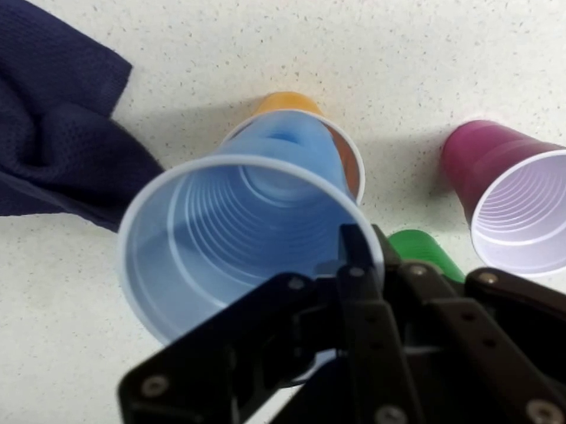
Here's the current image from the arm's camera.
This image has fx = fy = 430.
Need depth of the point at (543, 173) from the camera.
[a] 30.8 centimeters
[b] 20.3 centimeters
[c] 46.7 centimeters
[a]
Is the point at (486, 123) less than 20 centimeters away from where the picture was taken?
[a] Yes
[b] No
[b]
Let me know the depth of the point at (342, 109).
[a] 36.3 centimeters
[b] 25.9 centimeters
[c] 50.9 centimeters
[a]
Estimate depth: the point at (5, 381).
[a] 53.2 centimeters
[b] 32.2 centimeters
[a]
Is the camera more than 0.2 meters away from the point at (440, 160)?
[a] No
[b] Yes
[b]
